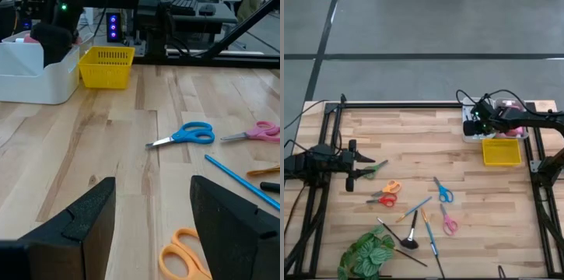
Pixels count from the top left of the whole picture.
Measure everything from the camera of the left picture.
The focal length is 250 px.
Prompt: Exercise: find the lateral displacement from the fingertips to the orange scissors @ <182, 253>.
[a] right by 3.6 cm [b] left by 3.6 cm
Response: a

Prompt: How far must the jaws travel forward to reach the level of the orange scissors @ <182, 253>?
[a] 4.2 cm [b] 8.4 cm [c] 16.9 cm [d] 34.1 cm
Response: b

